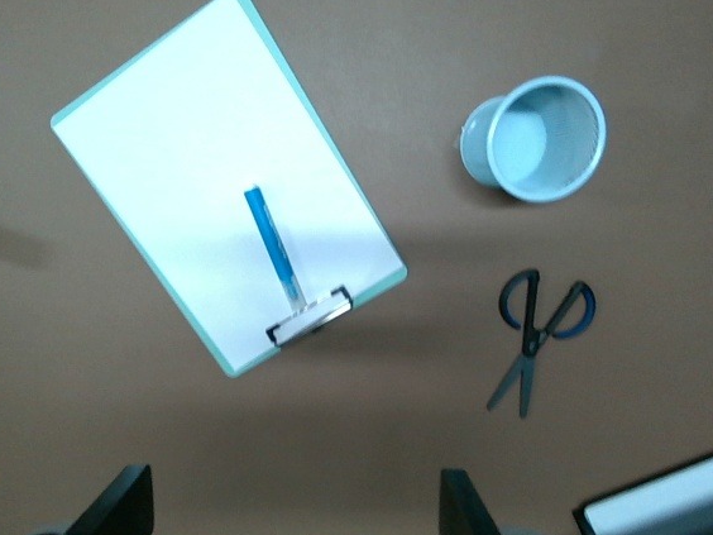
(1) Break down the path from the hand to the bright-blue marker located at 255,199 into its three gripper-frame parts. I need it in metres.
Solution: left 0.059 metres, then up 0.123 metres, then forward 0.317 metres
